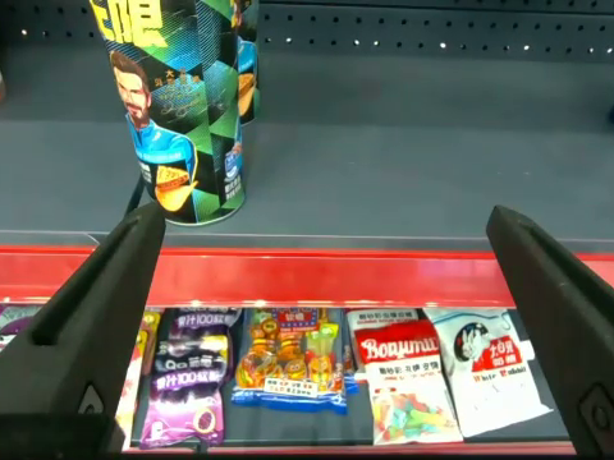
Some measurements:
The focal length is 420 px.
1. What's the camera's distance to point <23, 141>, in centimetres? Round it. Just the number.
34
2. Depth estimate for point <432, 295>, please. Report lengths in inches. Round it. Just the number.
11
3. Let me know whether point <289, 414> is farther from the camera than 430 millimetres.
yes
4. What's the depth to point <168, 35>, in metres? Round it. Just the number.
0.20
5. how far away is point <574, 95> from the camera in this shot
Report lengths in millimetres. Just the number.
445
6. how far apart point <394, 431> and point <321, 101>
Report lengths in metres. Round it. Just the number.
0.46
